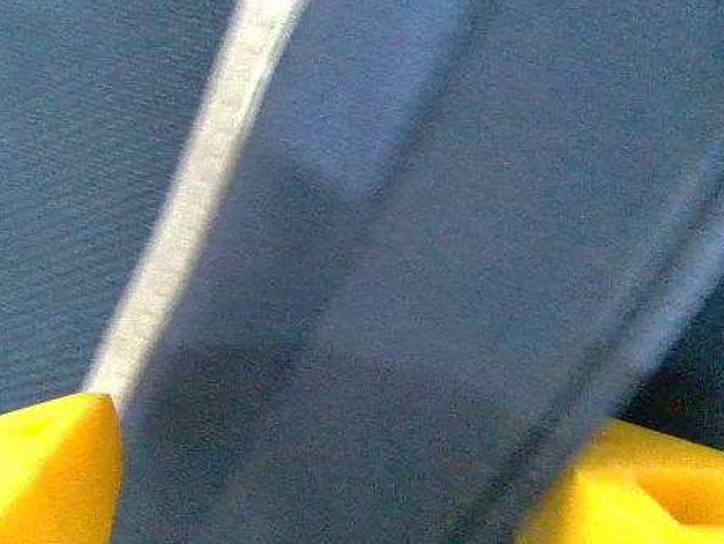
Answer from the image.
1. Let me know the depth of the point at (520, 427).
(A) 5.3 centimetres
(B) 11.0 centimetres
(C) 7.6 centimetres
C
2. Which is nearer to the camera, would you say: the point at (405, 405) or the point at (116, 181)?
(A) the point at (405, 405)
(B) the point at (116, 181)
A
3. Between the point at (499, 236) and the point at (77, 119), which is further from where the shot was taken?
(A) the point at (499, 236)
(B) the point at (77, 119)
B
4. I want to know how far the point at (705, 349) is from the camera.
(A) 8.9 centimetres
(B) 5.9 centimetres
A
5. what is distance of the point at (486, 504) to the camera
(A) 7.9 centimetres
(B) 38.0 centimetres
(C) 17.3 centimetres
A
